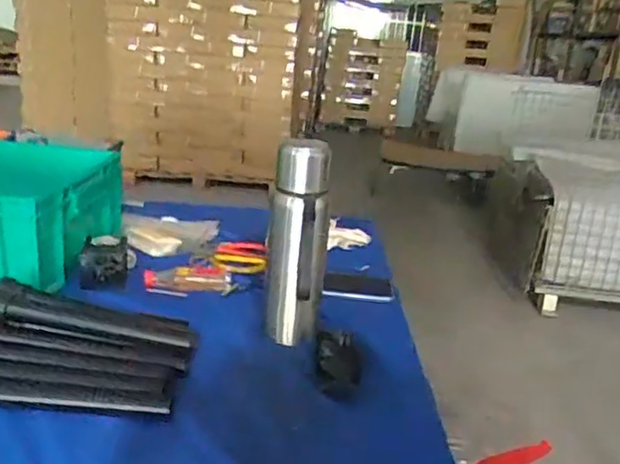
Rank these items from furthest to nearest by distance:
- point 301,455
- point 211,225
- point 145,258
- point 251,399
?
point 211,225 > point 145,258 > point 251,399 > point 301,455

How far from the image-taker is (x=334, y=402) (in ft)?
2.135

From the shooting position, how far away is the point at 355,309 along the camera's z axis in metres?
0.869

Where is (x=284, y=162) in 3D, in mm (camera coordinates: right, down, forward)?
(-30, -80, 693)

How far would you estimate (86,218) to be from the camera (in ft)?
3.045

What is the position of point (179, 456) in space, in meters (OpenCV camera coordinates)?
(-0.116, 0.200, 0.537)

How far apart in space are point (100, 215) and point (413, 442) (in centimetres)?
59.9

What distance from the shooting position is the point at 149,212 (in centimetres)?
119.4

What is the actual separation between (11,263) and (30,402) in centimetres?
26.5

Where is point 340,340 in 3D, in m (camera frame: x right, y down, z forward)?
(0.038, 0.134, 0.744)

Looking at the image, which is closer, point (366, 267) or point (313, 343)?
point (313, 343)

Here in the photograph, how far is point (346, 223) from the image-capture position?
4.110ft

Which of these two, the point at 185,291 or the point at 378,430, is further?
the point at 185,291

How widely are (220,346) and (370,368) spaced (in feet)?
0.583

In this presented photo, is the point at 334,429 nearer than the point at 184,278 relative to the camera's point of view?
Yes

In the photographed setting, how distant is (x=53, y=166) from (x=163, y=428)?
2.130ft

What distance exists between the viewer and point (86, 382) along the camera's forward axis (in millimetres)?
620

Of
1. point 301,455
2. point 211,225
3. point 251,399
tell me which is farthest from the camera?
point 211,225

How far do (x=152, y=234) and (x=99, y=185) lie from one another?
4.58 inches

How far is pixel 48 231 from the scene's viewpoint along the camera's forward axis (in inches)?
32.57

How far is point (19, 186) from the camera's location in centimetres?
105.4

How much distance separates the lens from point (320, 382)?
67.3cm

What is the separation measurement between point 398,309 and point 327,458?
351 millimetres
